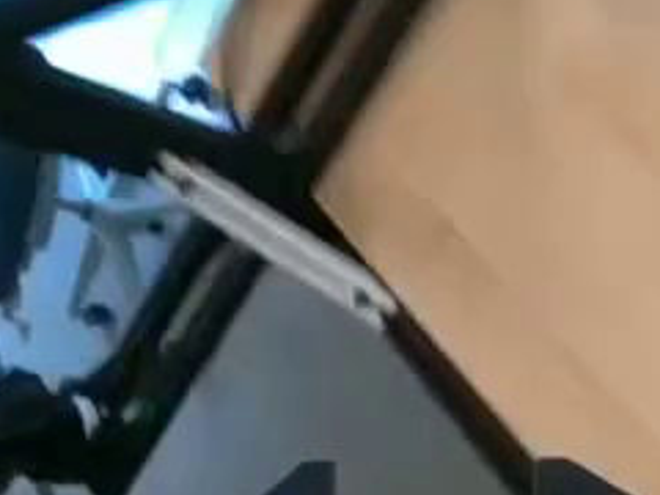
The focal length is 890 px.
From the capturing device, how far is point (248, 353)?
1.90 m

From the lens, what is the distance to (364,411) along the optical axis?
163.1 cm

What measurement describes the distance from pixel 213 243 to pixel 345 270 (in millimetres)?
137

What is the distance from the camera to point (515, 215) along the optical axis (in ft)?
1.53

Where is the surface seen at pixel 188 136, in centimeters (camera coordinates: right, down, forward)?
(-8.0, -6.2, 52.4)

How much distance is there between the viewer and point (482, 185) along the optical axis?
48.7cm

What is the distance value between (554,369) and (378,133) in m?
0.20

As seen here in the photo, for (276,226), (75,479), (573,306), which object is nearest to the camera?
(573,306)

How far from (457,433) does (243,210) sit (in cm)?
17.7

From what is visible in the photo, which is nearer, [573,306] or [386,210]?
[573,306]

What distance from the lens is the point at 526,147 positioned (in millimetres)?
471

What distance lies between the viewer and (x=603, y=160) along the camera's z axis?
1.431 ft

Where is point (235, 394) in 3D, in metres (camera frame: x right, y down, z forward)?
(-0.202, 0.318, 1.907)

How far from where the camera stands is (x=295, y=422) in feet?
5.76

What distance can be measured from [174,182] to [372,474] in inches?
45.72

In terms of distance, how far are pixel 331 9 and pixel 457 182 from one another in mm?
155

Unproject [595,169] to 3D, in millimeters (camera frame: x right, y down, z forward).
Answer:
(130, -38, 438)

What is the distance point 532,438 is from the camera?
0.43 meters

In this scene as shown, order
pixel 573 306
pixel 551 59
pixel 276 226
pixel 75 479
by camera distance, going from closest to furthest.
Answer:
pixel 573 306 → pixel 551 59 → pixel 276 226 → pixel 75 479

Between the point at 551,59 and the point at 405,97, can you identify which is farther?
the point at 405,97

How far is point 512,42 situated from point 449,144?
0.06m

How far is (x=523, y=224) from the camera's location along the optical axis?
46.2 cm
